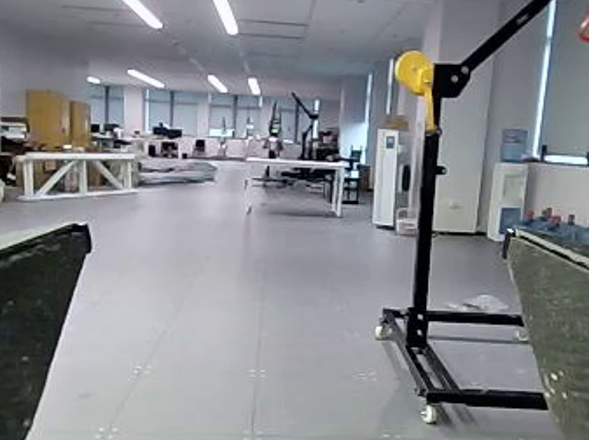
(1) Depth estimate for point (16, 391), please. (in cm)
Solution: 7.7
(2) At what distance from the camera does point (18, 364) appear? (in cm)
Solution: 7.8
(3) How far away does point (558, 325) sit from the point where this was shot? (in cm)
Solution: 8.1
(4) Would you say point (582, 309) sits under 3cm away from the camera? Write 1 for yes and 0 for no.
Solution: 0
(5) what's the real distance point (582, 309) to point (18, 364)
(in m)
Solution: 0.080
